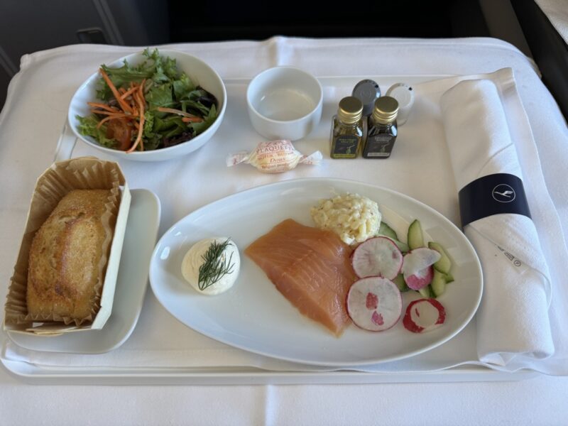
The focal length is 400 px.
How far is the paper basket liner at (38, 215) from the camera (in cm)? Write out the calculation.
Endpoints: (85, 156), (53, 334)
Real span ~ 13.8 cm
Span in pixels = sqrt((85 - 53)**2 + (334 - 156)**2) = 181 px
Depth = focal length * real span / span in pixels = 400 * 13.8 / 181 = 30.5 cm
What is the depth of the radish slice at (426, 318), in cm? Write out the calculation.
Endpoints: (403, 317), (445, 317)
Real span ~ 3.2 cm
Span in pixels = 445 - 403 = 42 px
Depth = focal length * real span / span in pixels = 400 * 3.2 / 42 = 30.5 cm
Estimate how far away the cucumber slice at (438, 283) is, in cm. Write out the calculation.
Endpoints: (441, 272), (435, 297)
Real span ~ 1.9 cm
Span in pixels = sqrt((441 - 435)**2 + (297 - 272)**2) = 26 px
Depth = focal length * real span / span in pixels = 400 * 1.9 / 26 = 29.2 cm
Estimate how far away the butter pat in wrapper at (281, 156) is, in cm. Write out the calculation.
Endpoints: (227, 158), (322, 157)
Real span ~ 8.3 cm
Span in pixels = sqrt((322 - 227)**2 + (158 - 157)**2) = 95 px
Depth = focal length * real span / span in pixels = 400 * 8.3 / 95 = 34.9 cm
